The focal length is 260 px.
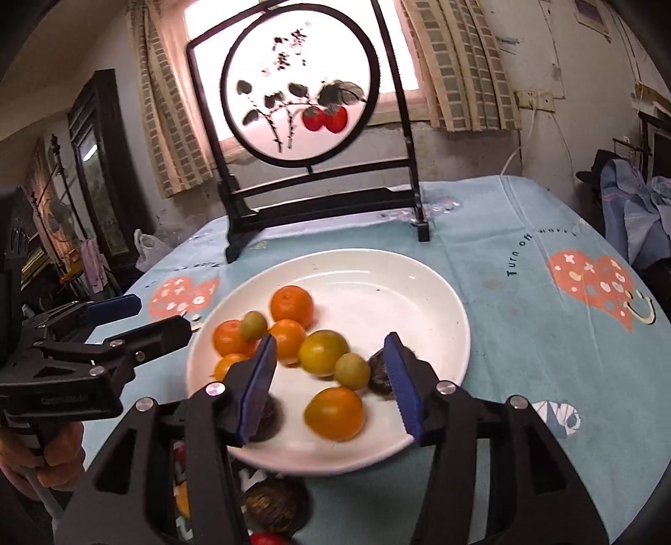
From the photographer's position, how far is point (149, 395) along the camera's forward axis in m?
0.215

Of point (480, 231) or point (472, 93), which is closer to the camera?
point (480, 231)

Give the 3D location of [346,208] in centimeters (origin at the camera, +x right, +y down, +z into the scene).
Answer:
(2.4, -11.1, 43.2)

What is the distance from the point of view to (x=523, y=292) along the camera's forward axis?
0.679ft

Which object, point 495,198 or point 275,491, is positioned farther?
point 495,198

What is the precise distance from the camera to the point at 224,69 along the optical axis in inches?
13.13

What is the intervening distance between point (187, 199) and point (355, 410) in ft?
4.729

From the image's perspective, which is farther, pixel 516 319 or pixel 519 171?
pixel 519 171

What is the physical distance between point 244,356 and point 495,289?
24.9 centimetres

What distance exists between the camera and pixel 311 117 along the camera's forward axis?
1.150 ft

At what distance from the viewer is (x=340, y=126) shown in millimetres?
343

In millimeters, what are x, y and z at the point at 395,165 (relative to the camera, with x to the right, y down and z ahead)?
(100, -171, 374)

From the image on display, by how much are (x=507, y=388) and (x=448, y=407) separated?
13.0 cm

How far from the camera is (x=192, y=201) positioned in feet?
4.025

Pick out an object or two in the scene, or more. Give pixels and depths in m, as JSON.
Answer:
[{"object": "white plate", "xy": [420, 289], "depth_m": 0.250}]

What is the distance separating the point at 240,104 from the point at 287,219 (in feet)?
0.796

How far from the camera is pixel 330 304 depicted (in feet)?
0.929

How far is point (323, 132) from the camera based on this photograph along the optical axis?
361mm
